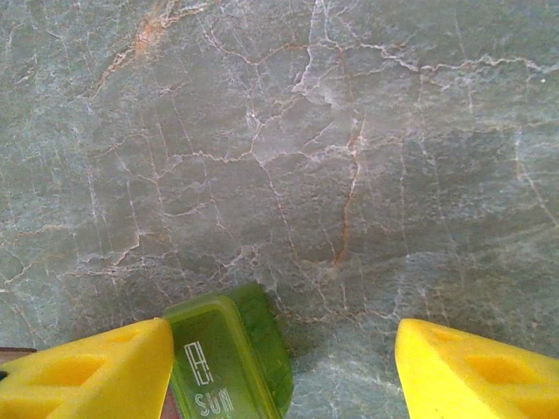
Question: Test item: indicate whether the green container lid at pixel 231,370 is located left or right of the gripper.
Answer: The green container lid at pixel 231,370 is positioned to the gripper's left.

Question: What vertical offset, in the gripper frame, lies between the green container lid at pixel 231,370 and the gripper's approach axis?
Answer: The gripper's vertical error to the green container lid at pixel 231,370, expressed in its own frame, is 0.5 centimetres down.

